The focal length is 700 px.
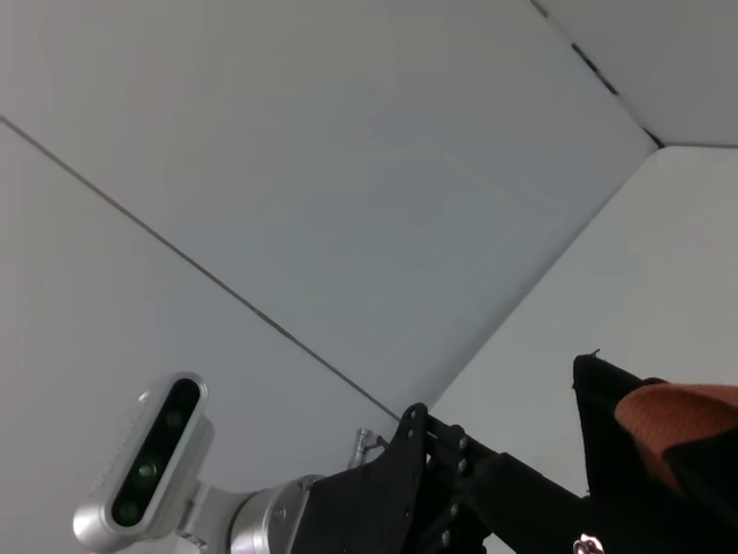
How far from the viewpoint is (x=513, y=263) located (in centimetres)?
78.6

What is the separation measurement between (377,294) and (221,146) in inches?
8.69

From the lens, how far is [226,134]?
669mm

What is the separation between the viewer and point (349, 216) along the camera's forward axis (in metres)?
0.72

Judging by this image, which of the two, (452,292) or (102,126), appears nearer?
(102,126)

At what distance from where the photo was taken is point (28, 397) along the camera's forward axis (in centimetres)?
66.9

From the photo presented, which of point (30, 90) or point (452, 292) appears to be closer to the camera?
point (30, 90)

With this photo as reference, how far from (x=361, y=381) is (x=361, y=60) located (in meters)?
0.33

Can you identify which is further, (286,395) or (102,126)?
(286,395)

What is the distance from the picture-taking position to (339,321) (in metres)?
0.74

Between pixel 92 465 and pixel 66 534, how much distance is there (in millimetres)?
78

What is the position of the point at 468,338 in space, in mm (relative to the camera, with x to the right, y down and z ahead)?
(104, 68, 787)

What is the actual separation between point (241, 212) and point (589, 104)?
1.310 feet

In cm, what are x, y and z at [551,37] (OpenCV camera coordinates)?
(18.5, -25.6, 74.6)

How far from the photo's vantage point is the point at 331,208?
28.06 inches

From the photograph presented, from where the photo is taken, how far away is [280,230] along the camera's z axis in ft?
2.30

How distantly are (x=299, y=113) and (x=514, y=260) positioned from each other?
0.947 ft

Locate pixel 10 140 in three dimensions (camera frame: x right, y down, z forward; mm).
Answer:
(-321, -121, 618)

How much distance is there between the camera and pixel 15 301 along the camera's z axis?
25.47 inches

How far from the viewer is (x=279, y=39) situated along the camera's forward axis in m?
0.67

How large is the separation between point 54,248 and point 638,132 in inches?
24.64
